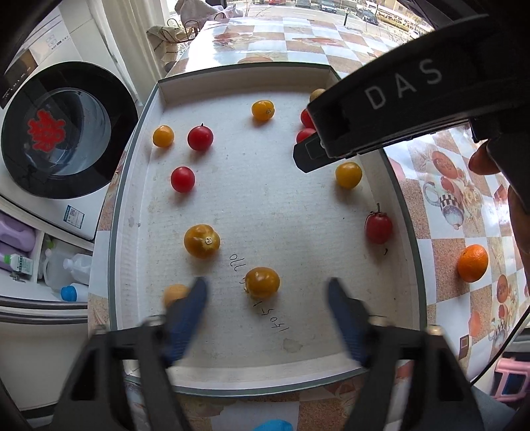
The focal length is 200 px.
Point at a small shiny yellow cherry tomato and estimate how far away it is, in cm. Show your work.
Position in the image: (201, 240)
Edges: (188, 252), (214, 230)
Span in the image = √((214 - 188)² + (252 - 230)²) = 34 px
Physical span ≈ 2.2 cm
Distance from the camera = focal length · physical span / span in the image = 200 · 2.2 / 34 = 12.9 cm
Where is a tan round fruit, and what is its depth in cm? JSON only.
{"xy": [174, 292], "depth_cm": 12.1}
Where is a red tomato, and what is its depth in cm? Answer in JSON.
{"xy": [183, 177], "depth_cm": 14.3}
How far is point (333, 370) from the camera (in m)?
0.10
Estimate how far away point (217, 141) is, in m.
0.17
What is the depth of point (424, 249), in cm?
14.8
